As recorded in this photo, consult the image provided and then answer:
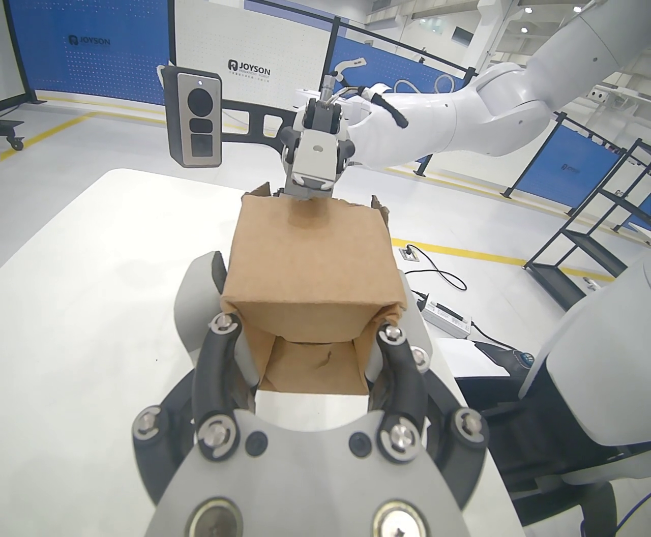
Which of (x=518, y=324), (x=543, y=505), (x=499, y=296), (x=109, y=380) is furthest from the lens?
(x=499, y=296)

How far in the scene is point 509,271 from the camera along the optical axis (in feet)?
5.976

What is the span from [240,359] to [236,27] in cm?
297.9

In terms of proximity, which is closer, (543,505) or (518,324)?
(543,505)

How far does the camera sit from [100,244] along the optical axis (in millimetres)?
336

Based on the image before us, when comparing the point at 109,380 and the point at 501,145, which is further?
the point at 501,145

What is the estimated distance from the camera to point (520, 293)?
5.388ft

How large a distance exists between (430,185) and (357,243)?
127.28 inches

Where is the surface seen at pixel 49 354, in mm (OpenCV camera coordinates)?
(-259, 80, 221)

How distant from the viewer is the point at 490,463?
0.258 meters

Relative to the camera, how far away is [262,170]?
213.9 centimetres

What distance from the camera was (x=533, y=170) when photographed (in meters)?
2.989

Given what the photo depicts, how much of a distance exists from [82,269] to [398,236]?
72.51 inches

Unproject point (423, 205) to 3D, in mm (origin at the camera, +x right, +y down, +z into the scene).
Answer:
(1116, -672, 2385)

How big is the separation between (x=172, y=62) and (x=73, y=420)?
3.069m

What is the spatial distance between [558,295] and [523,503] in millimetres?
1738

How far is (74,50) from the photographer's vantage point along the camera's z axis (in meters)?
1.952

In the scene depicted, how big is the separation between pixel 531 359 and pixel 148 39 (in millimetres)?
3439

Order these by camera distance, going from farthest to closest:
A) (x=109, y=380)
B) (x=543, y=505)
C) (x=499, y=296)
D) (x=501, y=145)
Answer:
(x=499, y=296) → (x=543, y=505) → (x=501, y=145) → (x=109, y=380)

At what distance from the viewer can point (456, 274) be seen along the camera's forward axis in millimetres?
1636

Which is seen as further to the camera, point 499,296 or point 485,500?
point 499,296

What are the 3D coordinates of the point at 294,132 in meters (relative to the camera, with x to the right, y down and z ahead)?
(-0.011, -0.093, 0.159)

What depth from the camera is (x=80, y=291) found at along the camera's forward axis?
0.912 ft
